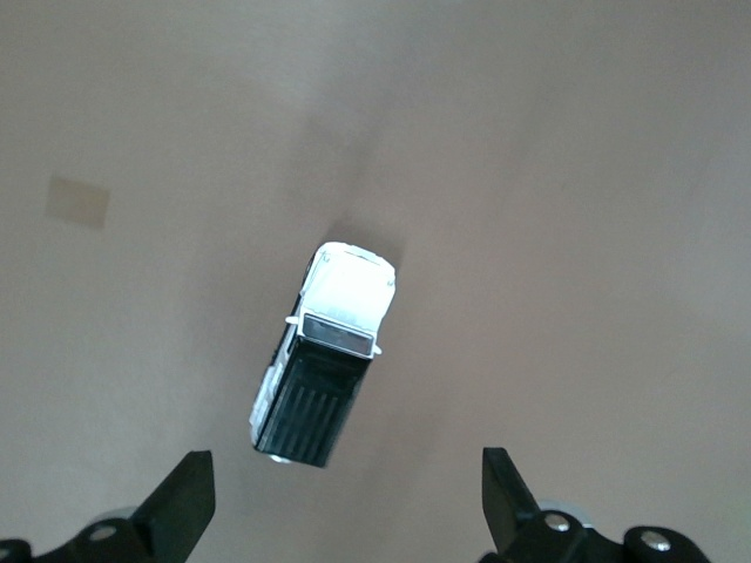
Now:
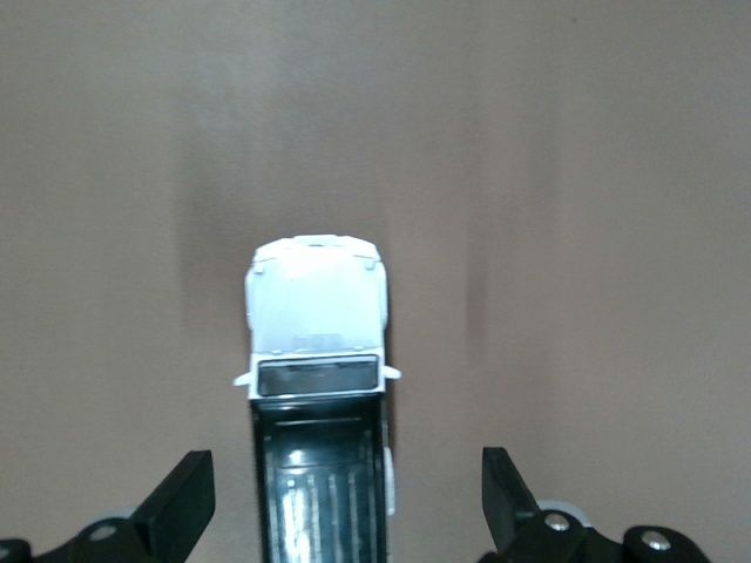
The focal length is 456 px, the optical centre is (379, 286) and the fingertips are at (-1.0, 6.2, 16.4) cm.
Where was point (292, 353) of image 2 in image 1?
[325, 316]
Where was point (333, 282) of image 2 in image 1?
[364, 282]
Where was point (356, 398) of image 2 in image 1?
[355, 356]
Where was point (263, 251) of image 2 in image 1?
[330, 246]
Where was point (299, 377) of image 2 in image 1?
[325, 331]
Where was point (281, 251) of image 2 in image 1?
[341, 252]
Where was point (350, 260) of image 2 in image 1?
[378, 273]
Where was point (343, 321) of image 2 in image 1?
[360, 309]
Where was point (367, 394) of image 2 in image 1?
[362, 357]
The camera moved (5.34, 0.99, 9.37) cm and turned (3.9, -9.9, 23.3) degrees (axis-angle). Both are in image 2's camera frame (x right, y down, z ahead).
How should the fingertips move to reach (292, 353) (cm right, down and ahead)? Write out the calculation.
Same point in image 1: (325, 316)
Lens distortion: small
With the camera's turn undone = (325, 316) rotated by (-3.9, 9.9, -23.3) degrees = (424, 350)
Shift in x = 424 - 292 = 132 px
Pixels from centre = 424 - 379 = 45 px
Depth = (focal length * move right - pixels from centre * move ahead) / shift = (456 * 5.34 - 45 * 9.37) / 132 = (2435.04 - 421.65) / 132 = 2013.39 / 132 = 15.3 cm
Right of the camera = (x - centre x) * depth / focal length = (292 - 379) * 15.3 / 456 = -2.9 cm
Down from the camera = (y - centre y) * depth / focal length = (353 - 286) * 15.3 / 456 = 2.2 cm
Offset = (right, down, depth) - fingertips = (-2.9, 2.2, 15.3) - (-1.0, 6.2, 16.4) = (-1.9, -4.0, -1.1) cm
Would the fingertips close on that exact spot? no
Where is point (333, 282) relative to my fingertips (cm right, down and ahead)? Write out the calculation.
Same point in image 1: (364, 282)
Lens distortion: small
With the camera's turn undone = (364, 282) rotated by (-3.9, 9.9, -23.3) degrees = (447, 303)
Shift in x = 447 - 333 = 114 px
Pixels from centre = 447 - 379 = 68 px
Depth = (focal length * move right - pixels from centre * move ahead) / shift = (456 * 5.34 - 68 * 9.37) / 114 = (2435.04 - 637.16) / 114 = 1797.88 / 114 = 15.8 cm
Right of the camera = (x - centre x) * depth / focal length = (333 - 379) * 15.8 / 456 = -1.6 cm
Down from the camera = (y - centre y) * depth / focal length = (282 - 286) * 15.8 / 456 = -0.1 cm
Offset = (right, down, depth) - fingertips = (-1.6, -0.1, 15.8) - (-1.0, 6.2, 16.4) = (-0.6, -6.3, -0.6) cm
Would the fingertips close on that exact spot? no
